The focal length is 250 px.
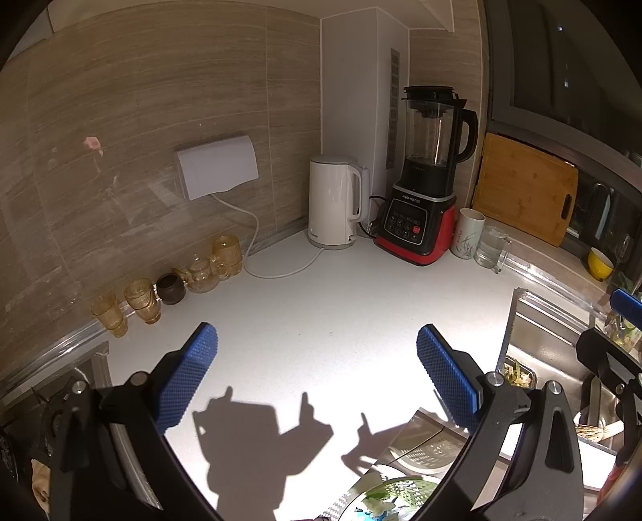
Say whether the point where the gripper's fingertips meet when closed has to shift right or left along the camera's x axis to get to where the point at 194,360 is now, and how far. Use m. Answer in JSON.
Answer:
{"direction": "left", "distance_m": 0.050}

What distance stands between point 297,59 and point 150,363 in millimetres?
825

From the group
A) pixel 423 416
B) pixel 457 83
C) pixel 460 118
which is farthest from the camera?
pixel 457 83

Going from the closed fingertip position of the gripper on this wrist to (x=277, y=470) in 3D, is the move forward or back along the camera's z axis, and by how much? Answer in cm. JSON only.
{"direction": "forward", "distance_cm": 11.3}

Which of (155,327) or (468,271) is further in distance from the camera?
(468,271)

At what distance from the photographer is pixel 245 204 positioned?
0.629 m

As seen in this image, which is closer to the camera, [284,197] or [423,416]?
[423,416]

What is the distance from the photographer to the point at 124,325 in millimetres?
425

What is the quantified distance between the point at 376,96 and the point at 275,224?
0.477 meters

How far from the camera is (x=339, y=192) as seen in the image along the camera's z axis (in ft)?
2.014

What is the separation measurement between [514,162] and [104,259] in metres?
1.184

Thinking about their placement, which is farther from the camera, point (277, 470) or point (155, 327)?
point (155, 327)

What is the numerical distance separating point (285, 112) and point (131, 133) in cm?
40.7

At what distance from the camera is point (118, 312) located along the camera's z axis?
1.324 feet

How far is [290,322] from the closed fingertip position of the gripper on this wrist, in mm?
366

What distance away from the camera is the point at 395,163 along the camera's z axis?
72.4cm

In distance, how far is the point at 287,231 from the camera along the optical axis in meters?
0.773

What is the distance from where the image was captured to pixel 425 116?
19.75 inches

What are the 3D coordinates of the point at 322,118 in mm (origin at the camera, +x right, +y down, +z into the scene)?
(21, -446, 675)

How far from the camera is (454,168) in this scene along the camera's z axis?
536mm

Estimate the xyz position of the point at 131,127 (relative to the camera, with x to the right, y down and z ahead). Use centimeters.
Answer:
(-36.4, -26.4, 32.8)

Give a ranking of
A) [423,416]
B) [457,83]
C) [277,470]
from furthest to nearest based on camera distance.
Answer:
[457,83] > [423,416] > [277,470]

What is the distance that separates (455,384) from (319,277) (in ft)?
1.748

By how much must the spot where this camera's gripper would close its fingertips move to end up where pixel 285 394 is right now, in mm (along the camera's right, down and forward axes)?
(-49, 178, 220)

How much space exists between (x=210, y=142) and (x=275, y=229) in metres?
0.341

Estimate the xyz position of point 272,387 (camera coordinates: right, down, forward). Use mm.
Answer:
(-71, 206, 360)

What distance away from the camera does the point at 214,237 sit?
0.599 meters
